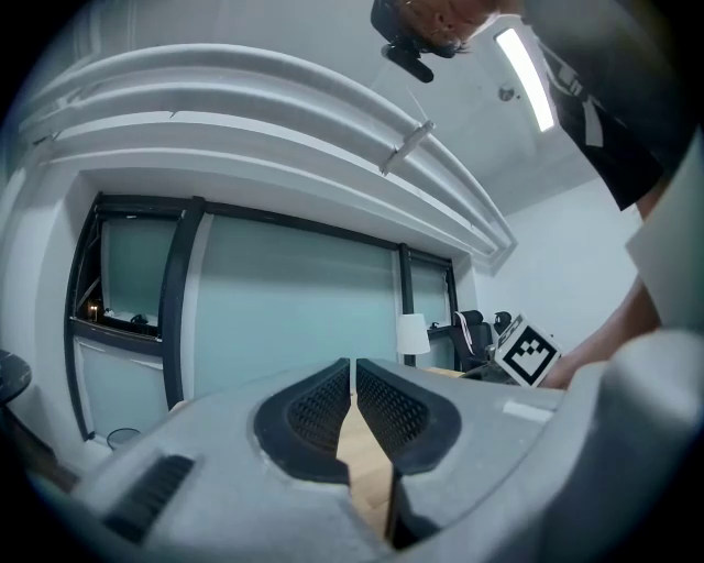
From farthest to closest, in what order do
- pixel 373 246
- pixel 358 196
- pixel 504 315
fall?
pixel 504 315, pixel 373 246, pixel 358 196

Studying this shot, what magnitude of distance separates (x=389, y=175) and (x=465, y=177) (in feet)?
1.797

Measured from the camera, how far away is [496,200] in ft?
7.312

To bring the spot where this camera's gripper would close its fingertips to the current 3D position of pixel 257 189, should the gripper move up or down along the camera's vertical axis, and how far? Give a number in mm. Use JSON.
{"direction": "up", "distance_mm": 557}

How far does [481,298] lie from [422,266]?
86.6cm

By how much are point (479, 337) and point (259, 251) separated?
2143mm

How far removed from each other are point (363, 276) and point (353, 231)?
0.383m

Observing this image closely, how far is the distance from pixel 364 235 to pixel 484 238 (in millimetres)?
1735

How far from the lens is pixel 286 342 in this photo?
0.975m

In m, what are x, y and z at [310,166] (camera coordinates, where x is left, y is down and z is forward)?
(0.254, -0.693, 0.901)

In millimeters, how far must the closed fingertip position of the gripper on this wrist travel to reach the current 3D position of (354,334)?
1175

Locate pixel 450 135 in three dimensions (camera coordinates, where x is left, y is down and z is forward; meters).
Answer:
(-1.316, -1.908, 1.615)

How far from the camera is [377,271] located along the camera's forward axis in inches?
57.60

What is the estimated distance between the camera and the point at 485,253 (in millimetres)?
2186

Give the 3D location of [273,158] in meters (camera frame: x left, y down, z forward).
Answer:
(0.462, -0.705, 0.802)

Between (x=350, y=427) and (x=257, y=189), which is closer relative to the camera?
(x=350, y=427)

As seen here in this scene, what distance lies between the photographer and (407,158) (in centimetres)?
86.8

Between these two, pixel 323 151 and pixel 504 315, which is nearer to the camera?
pixel 323 151

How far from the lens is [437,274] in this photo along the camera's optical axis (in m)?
1.912

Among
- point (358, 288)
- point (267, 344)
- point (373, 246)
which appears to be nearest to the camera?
point (267, 344)

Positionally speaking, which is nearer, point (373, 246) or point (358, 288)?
point (358, 288)

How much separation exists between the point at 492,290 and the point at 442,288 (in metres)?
0.939

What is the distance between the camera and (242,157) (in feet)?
2.360

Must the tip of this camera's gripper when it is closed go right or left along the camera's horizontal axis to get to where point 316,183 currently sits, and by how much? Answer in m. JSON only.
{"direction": "left", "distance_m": 0.223}

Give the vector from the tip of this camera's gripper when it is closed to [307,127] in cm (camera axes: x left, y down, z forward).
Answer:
(22.8, -80.5, 53.0)

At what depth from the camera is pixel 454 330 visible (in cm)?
151.2

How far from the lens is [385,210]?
3.841 ft
